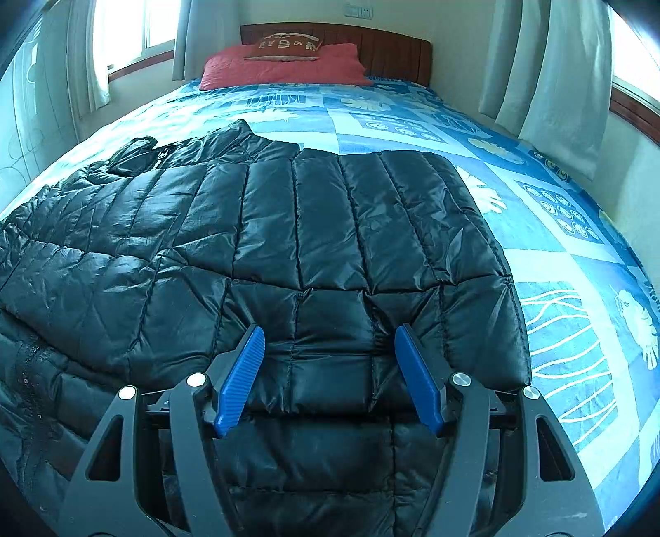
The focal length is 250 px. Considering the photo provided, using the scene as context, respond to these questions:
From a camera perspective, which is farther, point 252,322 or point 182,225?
point 182,225

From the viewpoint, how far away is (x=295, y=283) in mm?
125

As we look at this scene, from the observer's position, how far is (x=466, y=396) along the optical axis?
0.060m

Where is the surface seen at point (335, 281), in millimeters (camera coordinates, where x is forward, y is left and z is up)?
(126, -2, -7)

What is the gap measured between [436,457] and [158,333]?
0.136m

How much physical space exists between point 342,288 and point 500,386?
0.287 feet

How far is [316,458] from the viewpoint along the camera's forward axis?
7.9cm

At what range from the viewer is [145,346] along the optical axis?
91 millimetres

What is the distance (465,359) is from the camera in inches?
3.67

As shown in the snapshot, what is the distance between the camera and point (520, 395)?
5.6 centimetres

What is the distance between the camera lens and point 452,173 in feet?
0.583

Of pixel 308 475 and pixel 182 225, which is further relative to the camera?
pixel 182 225

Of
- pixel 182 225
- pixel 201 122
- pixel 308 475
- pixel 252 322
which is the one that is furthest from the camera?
pixel 201 122

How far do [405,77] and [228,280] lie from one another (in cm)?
162.6

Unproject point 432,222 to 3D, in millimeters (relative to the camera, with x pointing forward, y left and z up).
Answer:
(144, -61, 27)

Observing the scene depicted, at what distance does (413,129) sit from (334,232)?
396 millimetres

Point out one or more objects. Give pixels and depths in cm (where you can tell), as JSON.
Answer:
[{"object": "black quilted puffer jacket", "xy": [289, 231], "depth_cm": 14.6}, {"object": "wooden headboard", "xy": [388, 46]}, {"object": "red pillow", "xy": [285, 66], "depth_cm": 85.9}, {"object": "blue patterned cover", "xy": [557, 256]}]

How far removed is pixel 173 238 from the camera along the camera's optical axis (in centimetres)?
13.4
